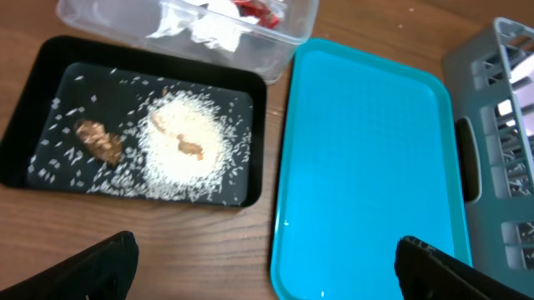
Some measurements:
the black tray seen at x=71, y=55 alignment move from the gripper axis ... 24.5 cm to the left / 3.2 cm up
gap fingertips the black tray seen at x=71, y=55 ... 37.5 cm
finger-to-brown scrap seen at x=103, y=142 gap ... 27.9 cm
